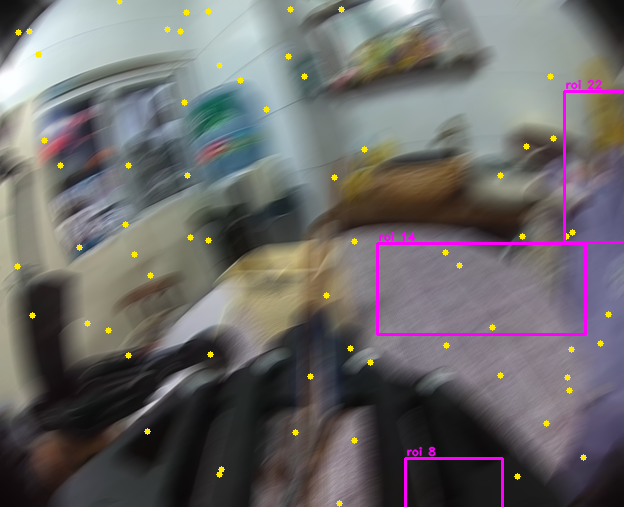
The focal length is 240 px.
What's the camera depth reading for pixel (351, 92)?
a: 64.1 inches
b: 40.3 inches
b
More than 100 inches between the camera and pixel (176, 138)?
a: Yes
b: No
b
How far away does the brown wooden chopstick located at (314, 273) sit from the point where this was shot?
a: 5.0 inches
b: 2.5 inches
a
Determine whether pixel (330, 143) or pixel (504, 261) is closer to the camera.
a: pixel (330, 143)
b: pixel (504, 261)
b
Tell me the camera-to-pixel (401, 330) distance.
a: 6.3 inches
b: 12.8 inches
b
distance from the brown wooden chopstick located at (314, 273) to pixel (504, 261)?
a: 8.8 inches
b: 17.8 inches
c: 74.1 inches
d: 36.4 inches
b
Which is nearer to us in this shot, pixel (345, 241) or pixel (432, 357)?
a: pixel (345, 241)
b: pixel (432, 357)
b
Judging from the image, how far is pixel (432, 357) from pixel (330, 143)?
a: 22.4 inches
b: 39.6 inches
b
